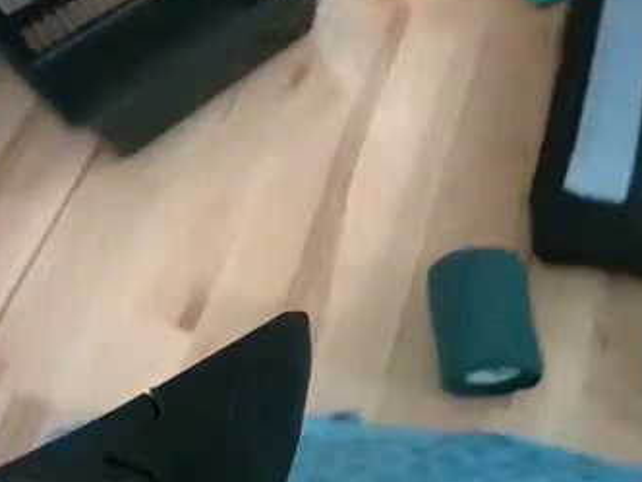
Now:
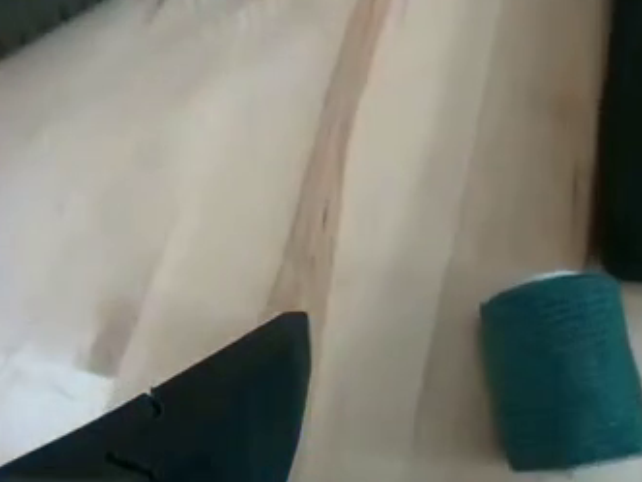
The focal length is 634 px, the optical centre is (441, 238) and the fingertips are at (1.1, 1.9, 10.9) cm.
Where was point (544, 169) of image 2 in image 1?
[496, 192]
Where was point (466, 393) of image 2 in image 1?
[427, 348]
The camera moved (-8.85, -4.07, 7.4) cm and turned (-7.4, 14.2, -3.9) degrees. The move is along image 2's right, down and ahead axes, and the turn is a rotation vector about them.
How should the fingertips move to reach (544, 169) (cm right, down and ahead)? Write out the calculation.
Match in image 1: (496, 192)
Lens distortion: small
Without the rotation = (496, 192) rotated by (7.4, -14.2, 3.9) degrees = (343, 106)
Disparity in x = 343 - 544 = -201 px
Pixels from centre = 343 - 441 = -98 px
Depth = (focal length * move right - pixels from centre * move ahead) / disparity = (634 * (-8.85) - (-98) * 7.4) / (-201) = (-5610.9 - (-725.2)) / (-201) = -4885.7 / (-201) = 24.3 cm
Right of the camera = (x - centre x) * depth / focal length = (544 - 441) * 24.3 / 634 = 3.9 cm
Down from the camera = (y - centre y) * depth / focal length = (169 - 238) * 24.3 / 634 = -2.6 cm
From the fingertips = (right, down, depth) - fingertips = (3.9, -2.6, 24.3) - (1.1, 1.9, 10.9) = (2.8, -4.5, 13.4) cm
Between the fingers? no
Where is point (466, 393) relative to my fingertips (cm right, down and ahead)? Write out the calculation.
Match in image 1: (427, 348)
Lens distortion: small
Without the rotation = (427, 348) rotated by (7.4, -14.2, 3.9) degrees = (262, 261)
Disparity in x = 262 - 466 = -204 px
Pixels from centre = 262 - 441 = -179 px
Depth = (focal length * move right - pixels from centre * move ahead) / disparity = (634 * (-8.85) - (-179) * 7.4) / (-204) = (-5610.9 - (-1324.6)) / (-204) = -4286.3 / (-204) = 21.0 cm
Right of the camera = (x - centre x) * depth / focal length = (466 - 441) * 21.0 / 634 = 0.8 cm
Down from the camera = (y - centre y) * depth / focal length = (393 - 238) * 21.0 / 634 = 5.1 cm
From the fingertips = (right, down, depth) - fingertips = (0.8, 5.1, 21.0) - (1.1, 1.9, 10.9) = (-0.3, 3.2, 10.1) cm
Between the fingers? no
